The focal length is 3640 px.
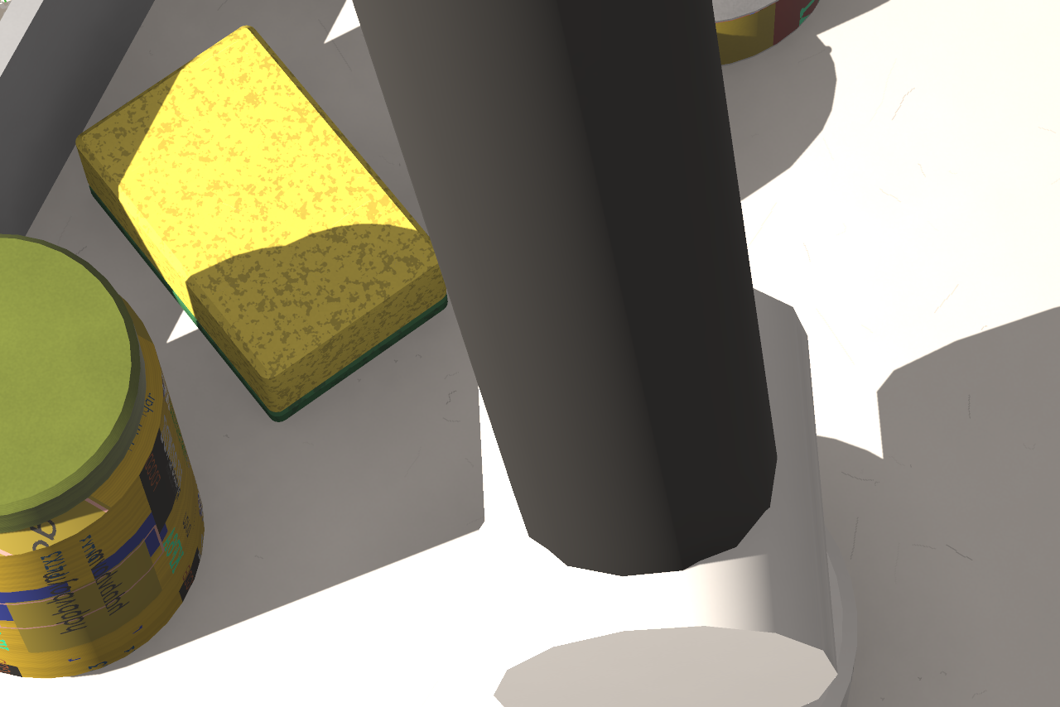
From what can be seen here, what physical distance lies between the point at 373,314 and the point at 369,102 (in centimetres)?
8.4

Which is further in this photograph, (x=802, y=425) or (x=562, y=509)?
(x=802, y=425)

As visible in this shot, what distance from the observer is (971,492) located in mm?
986

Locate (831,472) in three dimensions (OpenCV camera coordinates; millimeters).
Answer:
(82, 32, 989)

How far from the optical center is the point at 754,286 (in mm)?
1013

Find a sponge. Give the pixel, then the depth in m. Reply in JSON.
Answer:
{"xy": [263, 222], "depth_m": 0.988}

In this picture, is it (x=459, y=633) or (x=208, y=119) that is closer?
(x=459, y=633)

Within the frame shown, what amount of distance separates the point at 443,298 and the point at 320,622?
98 millimetres

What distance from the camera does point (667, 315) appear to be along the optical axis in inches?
27.64

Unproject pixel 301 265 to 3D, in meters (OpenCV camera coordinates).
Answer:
(-0.062, -0.024, 0.983)

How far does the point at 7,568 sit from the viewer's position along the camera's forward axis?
890 mm

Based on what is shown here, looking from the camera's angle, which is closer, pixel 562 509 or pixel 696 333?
pixel 696 333

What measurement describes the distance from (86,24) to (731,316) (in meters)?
0.332

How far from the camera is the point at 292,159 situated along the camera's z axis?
99.6 cm

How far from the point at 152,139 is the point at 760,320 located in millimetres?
219

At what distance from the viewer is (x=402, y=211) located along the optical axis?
3.244ft

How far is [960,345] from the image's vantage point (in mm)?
1003

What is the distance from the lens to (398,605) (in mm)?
977
